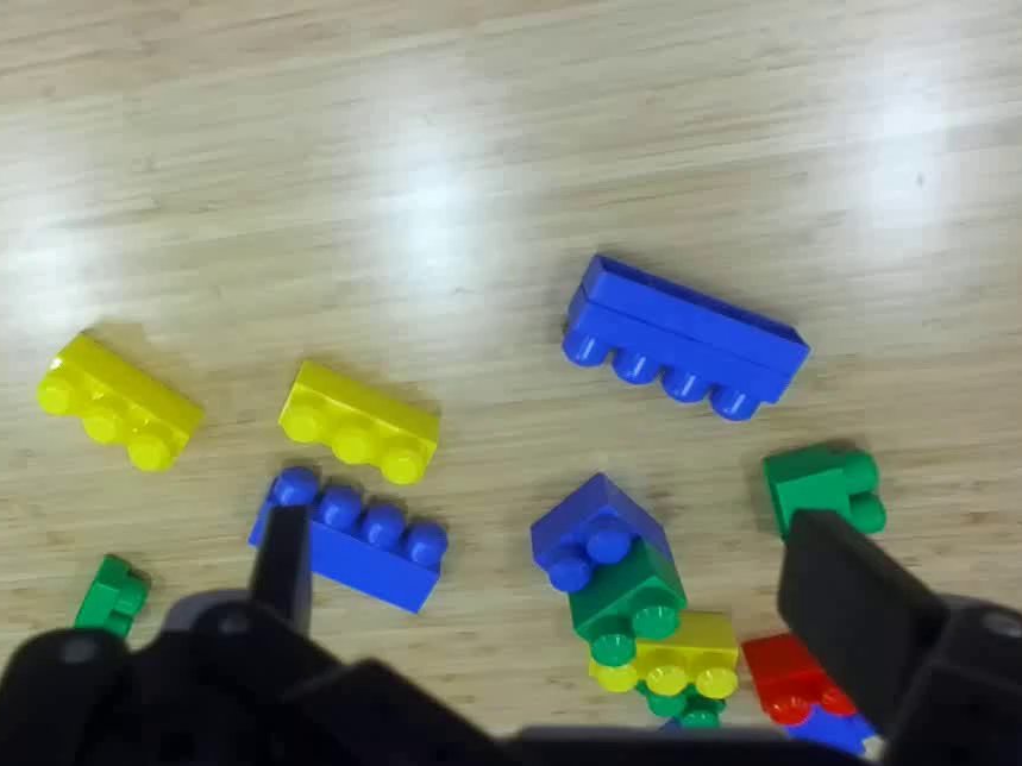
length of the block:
0.136 meters
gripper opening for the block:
0.061 meters
